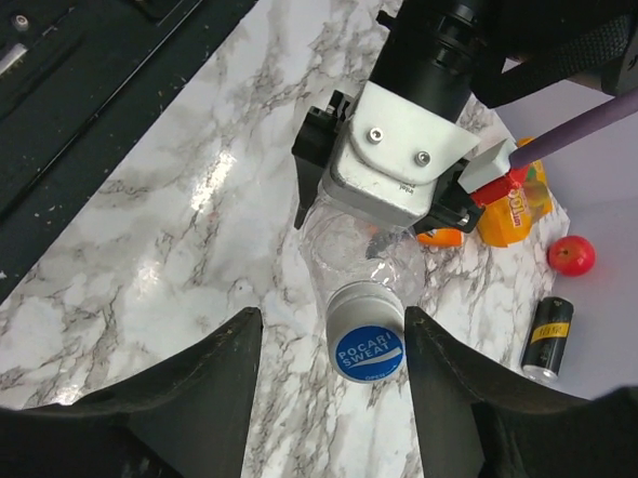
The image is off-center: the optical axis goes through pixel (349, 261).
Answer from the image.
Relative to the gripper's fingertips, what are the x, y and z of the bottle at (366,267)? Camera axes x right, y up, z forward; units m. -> (0.013, 0.017, 0.036)
